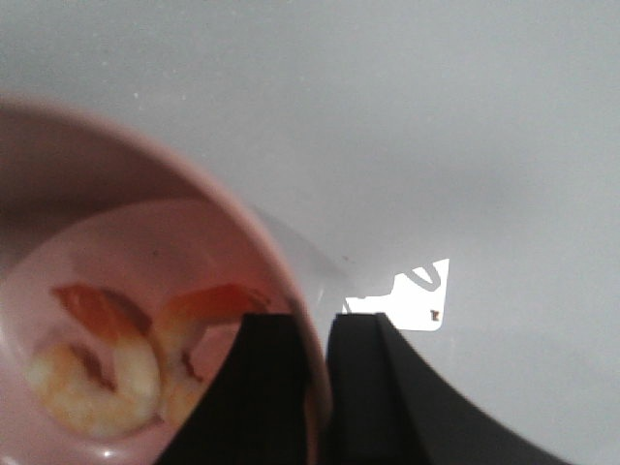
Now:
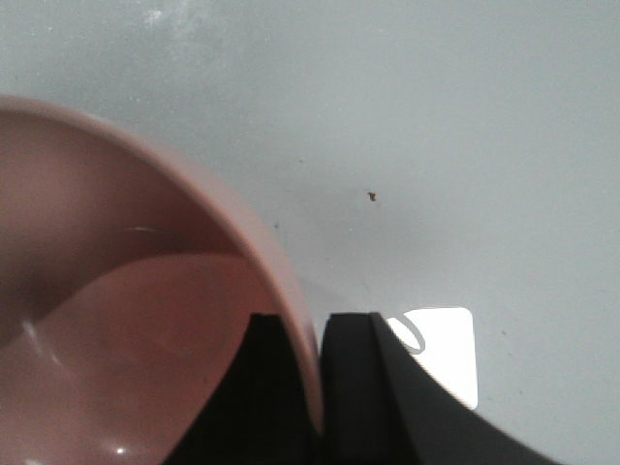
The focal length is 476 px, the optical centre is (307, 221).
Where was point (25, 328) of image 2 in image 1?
out of view
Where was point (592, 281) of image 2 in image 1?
out of view
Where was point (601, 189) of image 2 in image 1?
out of view
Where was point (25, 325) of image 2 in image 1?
out of view
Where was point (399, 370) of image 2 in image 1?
on the gripper
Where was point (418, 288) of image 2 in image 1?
hidden
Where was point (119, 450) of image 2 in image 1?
out of view
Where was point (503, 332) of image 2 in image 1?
out of view
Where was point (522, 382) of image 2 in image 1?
out of view
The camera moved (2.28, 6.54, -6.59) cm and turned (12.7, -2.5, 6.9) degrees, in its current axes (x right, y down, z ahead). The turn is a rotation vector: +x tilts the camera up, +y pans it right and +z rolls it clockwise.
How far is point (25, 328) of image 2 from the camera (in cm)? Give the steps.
In image 1: out of view, so can't triangulate
Estimated depth ≈ 15.7 cm
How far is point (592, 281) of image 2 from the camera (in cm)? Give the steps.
In image 1: out of view, so can't triangulate
Estimated depth ≈ 20.7 cm
